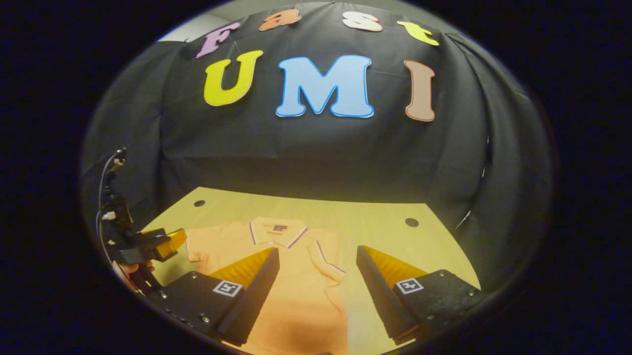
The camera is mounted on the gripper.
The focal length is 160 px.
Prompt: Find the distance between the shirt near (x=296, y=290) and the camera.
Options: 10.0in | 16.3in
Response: 10.0in

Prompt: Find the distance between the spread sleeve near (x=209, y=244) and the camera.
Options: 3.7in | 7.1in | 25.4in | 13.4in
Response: 13.4in

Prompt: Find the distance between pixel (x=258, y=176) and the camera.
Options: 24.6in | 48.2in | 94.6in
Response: 24.6in

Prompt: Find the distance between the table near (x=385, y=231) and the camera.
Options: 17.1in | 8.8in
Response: 17.1in

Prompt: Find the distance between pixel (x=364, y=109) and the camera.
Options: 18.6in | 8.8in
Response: 18.6in

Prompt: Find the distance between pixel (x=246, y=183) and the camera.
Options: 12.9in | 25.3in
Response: 25.3in

